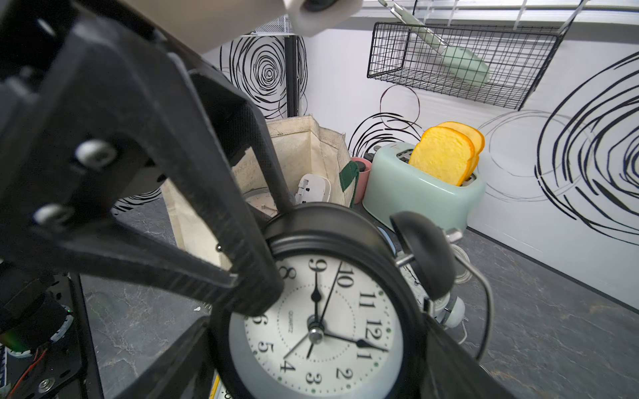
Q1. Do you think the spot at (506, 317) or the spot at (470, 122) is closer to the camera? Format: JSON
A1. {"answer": "spot at (506, 317)"}

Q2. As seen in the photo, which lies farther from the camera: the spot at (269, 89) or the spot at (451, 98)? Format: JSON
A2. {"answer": "spot at (269, 89)"}

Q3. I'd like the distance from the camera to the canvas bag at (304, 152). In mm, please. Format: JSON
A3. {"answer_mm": 503}

